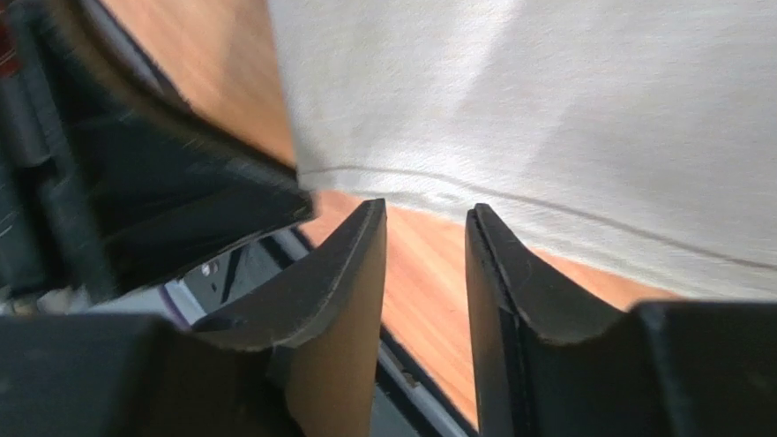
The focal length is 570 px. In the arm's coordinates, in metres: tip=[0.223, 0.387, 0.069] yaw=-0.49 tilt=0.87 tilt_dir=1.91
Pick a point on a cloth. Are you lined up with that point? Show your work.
Cloth: at (638, 37)
Going straight down, the gripper lands at: (534, 157)
Gap right in the image ≈ 0.031 m
Gap up in the image ≈ 0.042 m
Image right, in the arm's axes = (cos(yaw), sin(yaw)) = (cos(-0.49), sin(-0.49)) = (0.882, -0.471)
Image up, in the arm's axes = (-sin(yaw), cos(yaw)) = (0.471, 0.882)
Move = gap right · image right + gap up · image up = 0.031 · (0.882, -0.471) + 0.042 · (0.471, 0.882) = (0.047, 0.022) m
New position = tip + move = (0.223, 0.387) + (0.047, 0.022) = (0.270, 0.409) m
Length of the move = √(0.047² + 0.022²) = 0.052 m
Lined up (within 0.02 m)? 0.052 ≥ 0.02, so no
